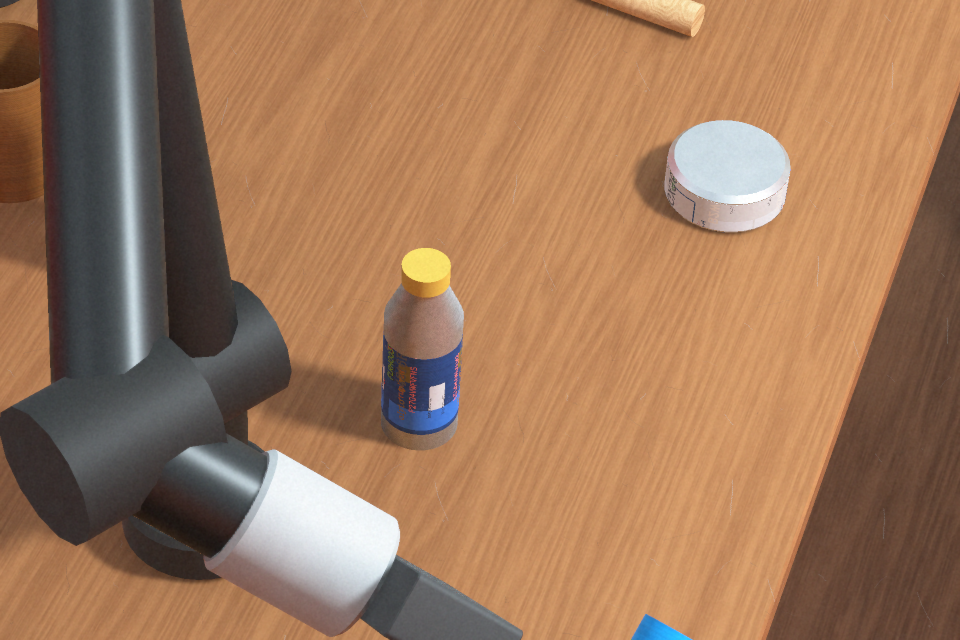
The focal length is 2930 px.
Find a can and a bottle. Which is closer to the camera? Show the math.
Can: at (727, 176), depth ≈ 201.3 cm
Bottle: at (422, 354), depth ≈ 180.7 cm
Comparison: 180.7 < 201.3
Answer: bottle
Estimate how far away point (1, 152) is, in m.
1.98
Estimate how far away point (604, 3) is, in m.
2.18
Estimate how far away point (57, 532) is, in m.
1.42
